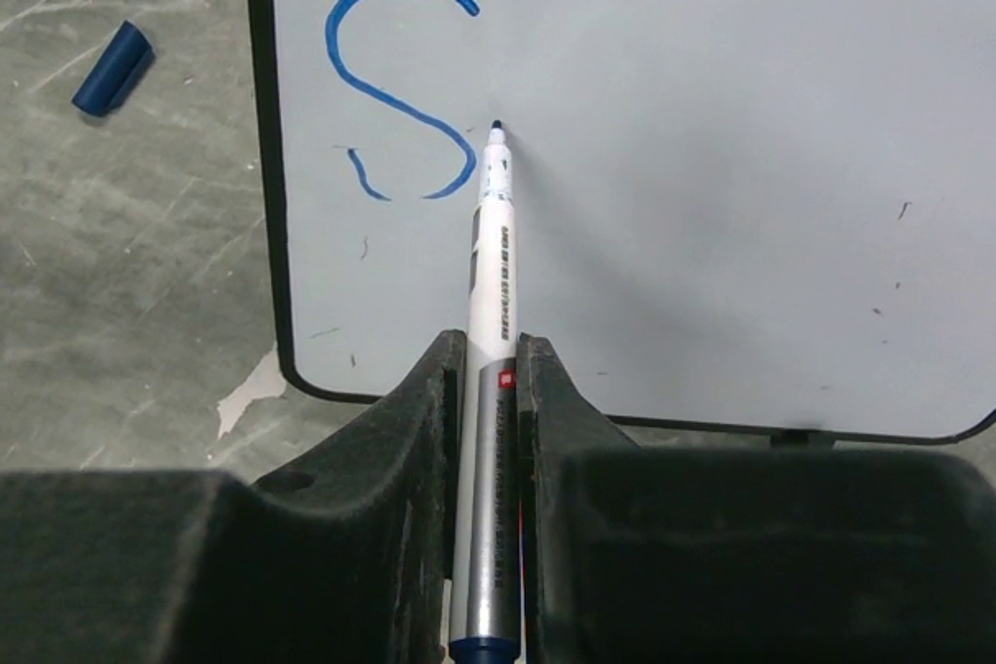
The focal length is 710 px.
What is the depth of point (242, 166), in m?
0.308
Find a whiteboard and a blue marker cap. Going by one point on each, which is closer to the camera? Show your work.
Whiteboard: at (853, 109), depth ≈ 19.1 cm
Blue marker cap: at (127, 55), depth ≈ 29.7 cm
Comparison: 19.1 < 29.7
Closer: whiteboard
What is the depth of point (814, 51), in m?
0.178
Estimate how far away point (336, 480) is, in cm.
8.0
